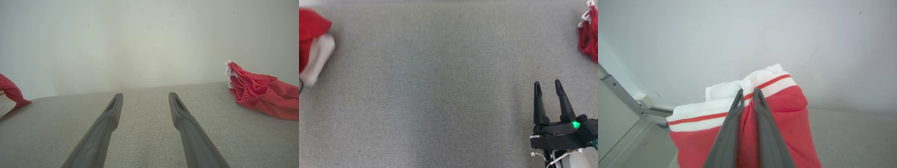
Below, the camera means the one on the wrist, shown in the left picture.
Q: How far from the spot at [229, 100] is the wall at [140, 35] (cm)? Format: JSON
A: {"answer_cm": 40}
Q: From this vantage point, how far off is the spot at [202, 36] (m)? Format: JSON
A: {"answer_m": 0.44}
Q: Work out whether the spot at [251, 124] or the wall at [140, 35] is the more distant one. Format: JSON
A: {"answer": "wall at [140, 35]"}
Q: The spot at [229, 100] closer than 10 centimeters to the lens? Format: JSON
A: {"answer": false}
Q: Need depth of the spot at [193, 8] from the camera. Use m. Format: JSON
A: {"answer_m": 0.40}
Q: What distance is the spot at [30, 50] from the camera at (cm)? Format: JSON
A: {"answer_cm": 57}
